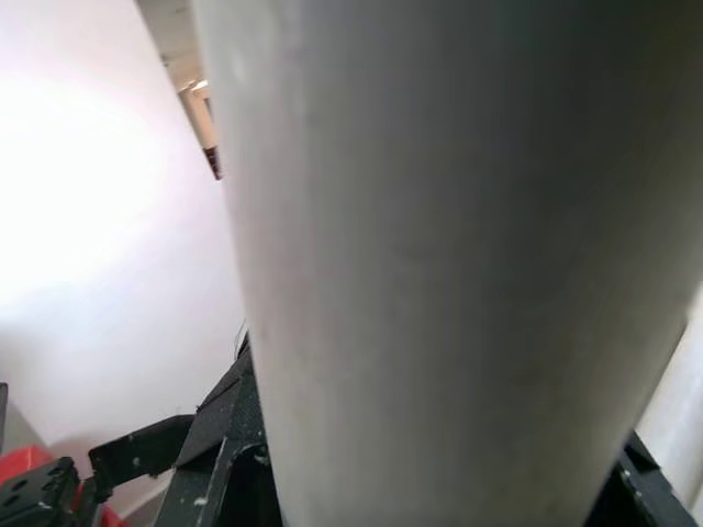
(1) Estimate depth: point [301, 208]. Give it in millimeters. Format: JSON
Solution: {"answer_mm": 49}
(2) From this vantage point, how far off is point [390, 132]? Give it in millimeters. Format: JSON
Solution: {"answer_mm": 42}
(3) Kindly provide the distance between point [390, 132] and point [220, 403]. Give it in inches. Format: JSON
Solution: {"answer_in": 2.0}
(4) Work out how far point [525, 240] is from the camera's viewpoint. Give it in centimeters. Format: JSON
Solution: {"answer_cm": 4.4}
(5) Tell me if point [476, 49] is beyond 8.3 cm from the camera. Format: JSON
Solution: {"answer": false}
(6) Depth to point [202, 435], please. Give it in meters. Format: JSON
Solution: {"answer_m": 0.067}
